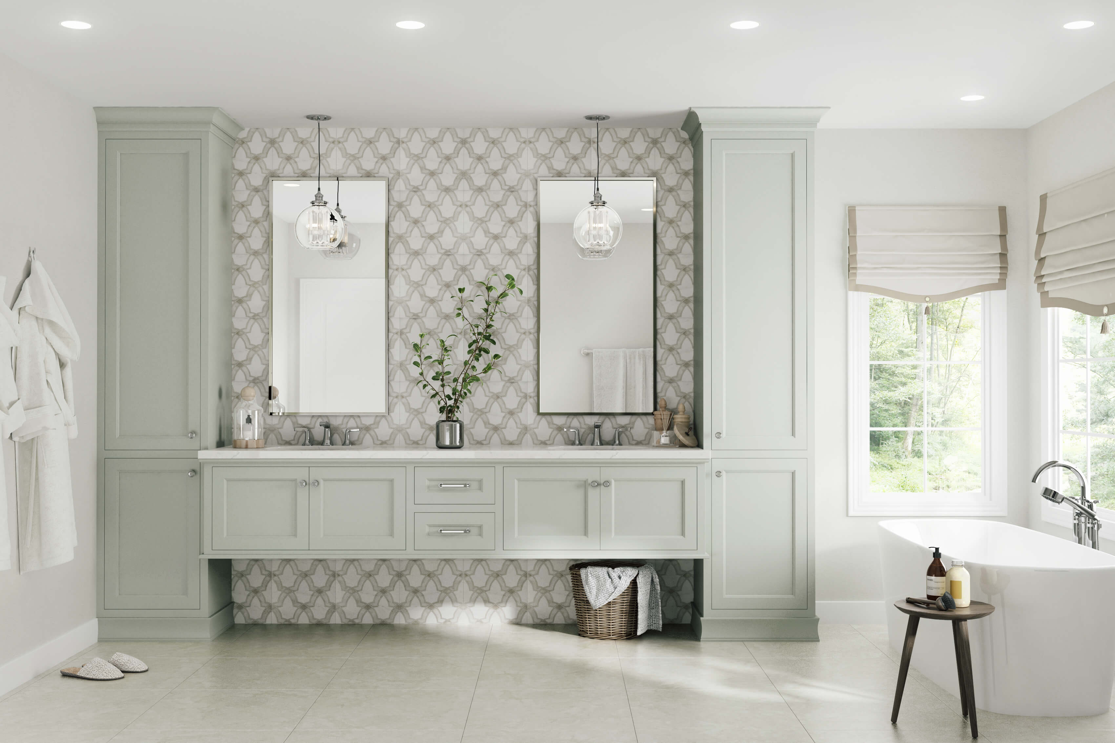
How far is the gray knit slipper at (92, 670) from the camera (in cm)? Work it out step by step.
Edge pixels: (60, 671), (121, 671)
True span across the view ≈ 26.1 cm
Span in pixels = 121 - 60 = 61 px
Focal length ≈ 840 px
Depth = focal length * true span / span in pixels = 840 * 26.1 / 61 = 359.4 cm
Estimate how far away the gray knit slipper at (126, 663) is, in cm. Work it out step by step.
Edge pixels: (111, 657), (146, 671)
True span across the view ≈ 16.6 cm
Span in pixels = sqrt((146 - 111)^2 + (671 - 657)^2) = 38 px
Depth = focal length * true span / span in pixels = 840 * 16.6 / 38 = 366.9 cm
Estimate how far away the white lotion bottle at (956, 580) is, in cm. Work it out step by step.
Edge pixels: (957, 559), (958, 607)
True span across the view ≈ 17.7 cm
Span in pixels = sqrt((958 - 957)^2 + (607 - 559)^2) = 48 px
Depth = focal length * true span / span in pixels = 840 * 17.7 / 48 = 309.8 cm
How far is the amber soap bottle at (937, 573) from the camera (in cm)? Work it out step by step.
Edge pixels: (936, 547), (934, 600)
True span across the view ≈ 19.9 cm
Span in pixels = sqrt((936 - 934)^2 + (600 - 547)^2) = 53 px
Depth = focal length * true span / span in pixels = 840 * 19.9 / 53 = 315.4 cm
